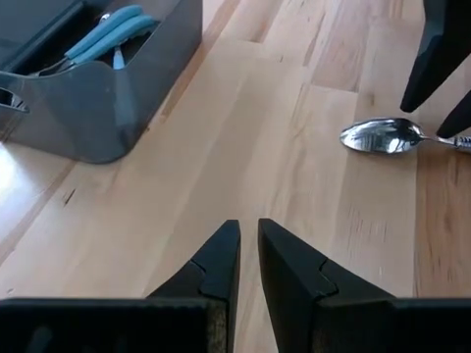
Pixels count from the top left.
> How far forward along the approach axis does the spoon at <383, 135> sit relative to the gripper's fingertips? I need it in mm. Leave out the unit.
118
> vertical offset, wrist-cam image, gripper line to the grey bin at <81, 117>
I need it in mm. Leave out the unit. Positive means up.
27
> Tell me which way, left or right, the TCP should go for the grey bin at <81, 117>.
left
> I need the approach-axis distance from the fingertips to the grey bin at <81, 117>. I need it in mm. Leave out the unit.
86
> how much do we shift the wrist sideways to center the fingers on the spoon at <383, 135>
I need it in mm. Leave out the unit. Count right as positive.
99
